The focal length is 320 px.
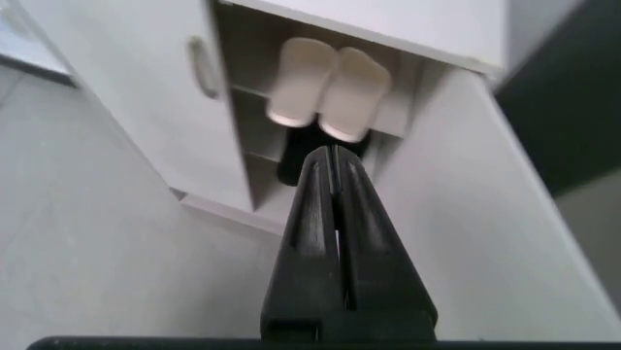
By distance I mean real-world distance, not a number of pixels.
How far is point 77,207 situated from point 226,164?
64.5cm

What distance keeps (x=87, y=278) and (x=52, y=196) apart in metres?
0.310

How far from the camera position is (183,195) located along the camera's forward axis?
1.008 meters

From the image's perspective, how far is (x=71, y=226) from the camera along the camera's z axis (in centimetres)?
95.9

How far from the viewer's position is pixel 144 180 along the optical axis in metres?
1.035

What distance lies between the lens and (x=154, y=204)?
99.9cm

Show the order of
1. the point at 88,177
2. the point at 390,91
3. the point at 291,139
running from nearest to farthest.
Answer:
the point at 390,91
the point at 291,139
the point at 88,177

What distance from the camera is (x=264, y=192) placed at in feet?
2.982

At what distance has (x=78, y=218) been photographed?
97.1 cm

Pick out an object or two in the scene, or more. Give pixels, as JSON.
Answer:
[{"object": "open cabinet door", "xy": [490, 214]}]

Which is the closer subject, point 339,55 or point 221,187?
point 339,55

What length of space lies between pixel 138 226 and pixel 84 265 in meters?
0.174

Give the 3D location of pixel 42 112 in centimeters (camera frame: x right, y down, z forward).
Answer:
(-94.6, -21.8, 112.1)

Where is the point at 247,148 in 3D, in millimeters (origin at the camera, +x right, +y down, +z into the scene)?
(-133, -56, 702)

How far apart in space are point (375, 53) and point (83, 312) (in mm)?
1002

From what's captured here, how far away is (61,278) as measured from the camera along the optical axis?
89.3 cm

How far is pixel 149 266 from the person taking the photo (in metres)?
0.917

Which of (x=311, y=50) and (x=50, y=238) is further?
(x=50, y=238)
